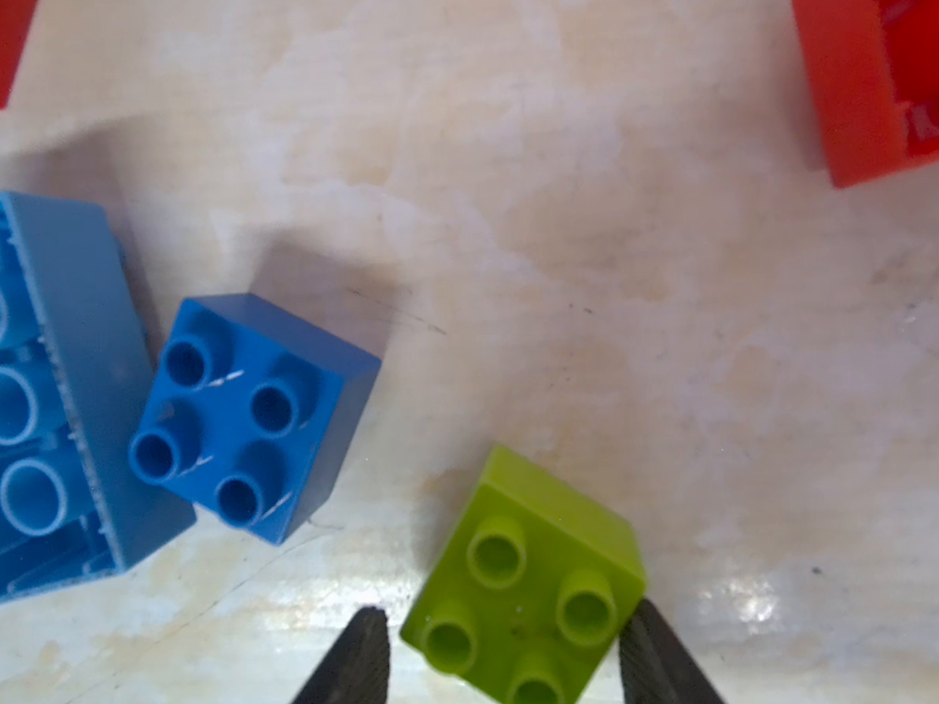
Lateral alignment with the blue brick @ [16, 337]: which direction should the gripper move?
left
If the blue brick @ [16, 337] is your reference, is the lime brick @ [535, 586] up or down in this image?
down
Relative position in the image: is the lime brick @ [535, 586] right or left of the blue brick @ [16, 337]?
right
